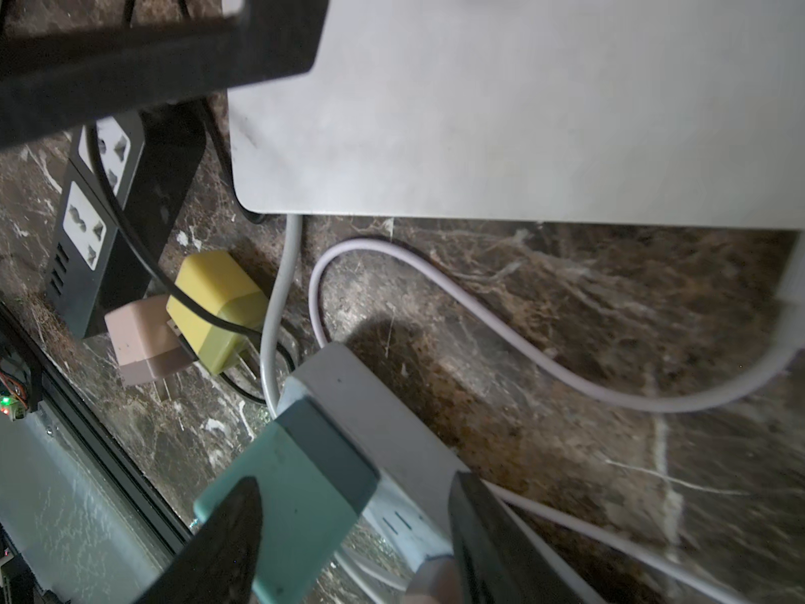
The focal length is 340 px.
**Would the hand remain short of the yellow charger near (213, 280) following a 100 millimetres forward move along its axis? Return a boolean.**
False

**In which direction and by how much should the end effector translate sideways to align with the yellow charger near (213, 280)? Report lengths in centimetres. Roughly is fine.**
Around 7 centimetres to the left.

